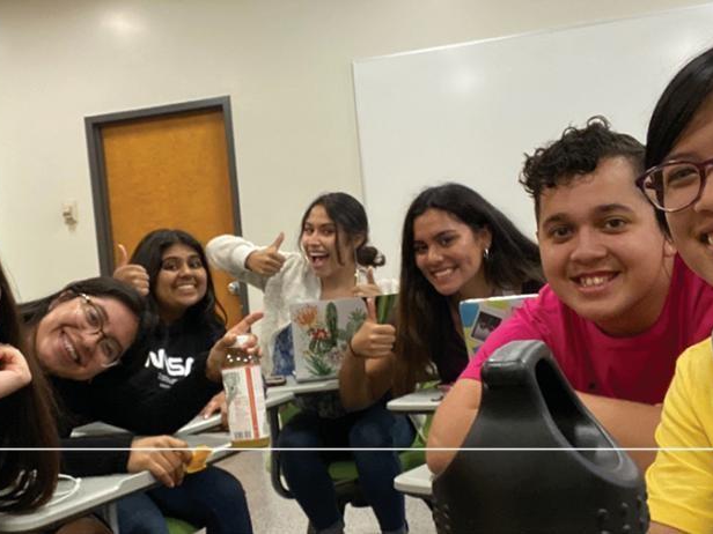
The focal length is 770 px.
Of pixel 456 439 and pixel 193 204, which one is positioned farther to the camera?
pixel 193 204

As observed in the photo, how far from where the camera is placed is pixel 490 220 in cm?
72

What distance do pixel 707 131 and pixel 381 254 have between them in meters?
0.30

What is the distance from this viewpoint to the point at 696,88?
0.64 metres

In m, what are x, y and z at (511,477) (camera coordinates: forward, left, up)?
(0.56, -0.11, -0.15)

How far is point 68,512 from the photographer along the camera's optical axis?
2.87ft

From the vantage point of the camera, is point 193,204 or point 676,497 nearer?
point 676,497

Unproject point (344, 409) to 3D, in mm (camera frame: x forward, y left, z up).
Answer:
(830, 14, -153)

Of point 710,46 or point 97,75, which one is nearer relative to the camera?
point 710,46

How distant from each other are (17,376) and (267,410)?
29cm

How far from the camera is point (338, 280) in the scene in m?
0.81

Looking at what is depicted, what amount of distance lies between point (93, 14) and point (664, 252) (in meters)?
0.63

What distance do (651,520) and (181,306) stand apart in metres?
0.52

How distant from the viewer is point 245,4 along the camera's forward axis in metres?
0.80

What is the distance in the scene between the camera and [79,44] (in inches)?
33.2

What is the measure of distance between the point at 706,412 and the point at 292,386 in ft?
1.30

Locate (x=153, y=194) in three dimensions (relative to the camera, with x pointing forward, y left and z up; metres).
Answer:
(0.84, 0.23, 0.08)

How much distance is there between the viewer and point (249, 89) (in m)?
0.81

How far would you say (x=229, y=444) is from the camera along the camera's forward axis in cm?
86

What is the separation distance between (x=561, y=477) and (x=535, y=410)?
0.16ft

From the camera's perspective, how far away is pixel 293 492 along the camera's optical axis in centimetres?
85
